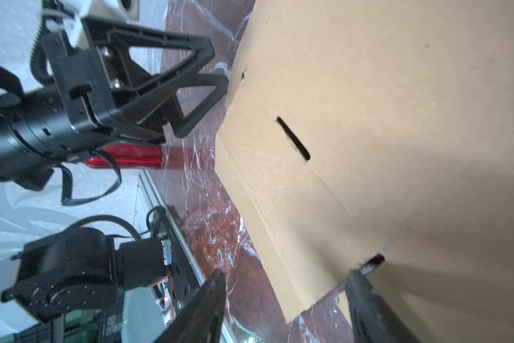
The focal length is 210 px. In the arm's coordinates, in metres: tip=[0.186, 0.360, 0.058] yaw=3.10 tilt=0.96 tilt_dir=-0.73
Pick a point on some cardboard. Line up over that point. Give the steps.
Cardboard: pixel (420, 78)
Spot straight below the gripper: (330, 256)
Error right in the picture ≈ 0.051 m
Error up in the picture ≈ 0.081 m
Picture right, in the arm's axes = (cos(yaw), sin(yaw)) = (cos(3.10), sin(3.10)) = (-0.999, 0.042)
Picture up, in the arm's axes = (-sin(yaw), cos(yaw)) = (-0.042, -0.999)
Move = error right * picture right + error up * picture up = 0.051 * (-0.999, 0.042) + 0.081 * (-0.042, -0.999) = (-0.054, -0.079) m
Goal = tip + move = (0.186, 0.360) + (-0.054, -0.079) = (0.132, 0.281) m
Length of the move = sqrt((-0.054)^2 + (-0.079)^2) = 0.096 m
Lined up already (within 0.02 m)? 0.096 >= 0.02, so no
